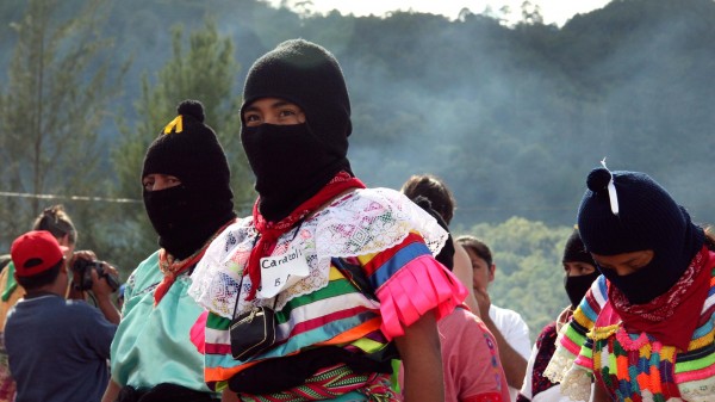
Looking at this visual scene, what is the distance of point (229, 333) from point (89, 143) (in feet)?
69.1

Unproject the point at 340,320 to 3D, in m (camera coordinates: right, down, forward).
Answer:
(-0.05, 0.32, 3.24)

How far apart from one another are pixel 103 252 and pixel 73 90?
3.32m

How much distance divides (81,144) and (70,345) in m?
18.0

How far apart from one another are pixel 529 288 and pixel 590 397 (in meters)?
10.4

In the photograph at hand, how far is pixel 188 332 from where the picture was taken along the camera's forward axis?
4516 mm

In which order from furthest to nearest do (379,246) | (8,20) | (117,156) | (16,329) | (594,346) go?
1. (8,20)
2. (117,156)
3. (16,329)
4. (594,346)
5. (379,246)

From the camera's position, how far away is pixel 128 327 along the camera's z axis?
15.8 ft

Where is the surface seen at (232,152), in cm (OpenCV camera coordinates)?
(-243, -95, 2359)

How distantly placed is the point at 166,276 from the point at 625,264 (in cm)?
185

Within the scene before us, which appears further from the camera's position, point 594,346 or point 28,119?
point 28,119

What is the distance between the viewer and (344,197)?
11.2 ft

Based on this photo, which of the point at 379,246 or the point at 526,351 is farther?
the point at 526,351

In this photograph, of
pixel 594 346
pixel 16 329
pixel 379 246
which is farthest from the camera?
pixel 16 329

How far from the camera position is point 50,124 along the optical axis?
23797mm

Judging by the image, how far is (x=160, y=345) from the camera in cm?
456

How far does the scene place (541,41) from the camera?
23.0m

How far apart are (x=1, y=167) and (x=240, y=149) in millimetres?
4774

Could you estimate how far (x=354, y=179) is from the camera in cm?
348

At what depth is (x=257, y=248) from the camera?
3.51 m

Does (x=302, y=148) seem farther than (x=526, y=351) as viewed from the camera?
No

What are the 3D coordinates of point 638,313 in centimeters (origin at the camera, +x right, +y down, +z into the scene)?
(91, 36, 391)

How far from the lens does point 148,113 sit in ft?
78.1
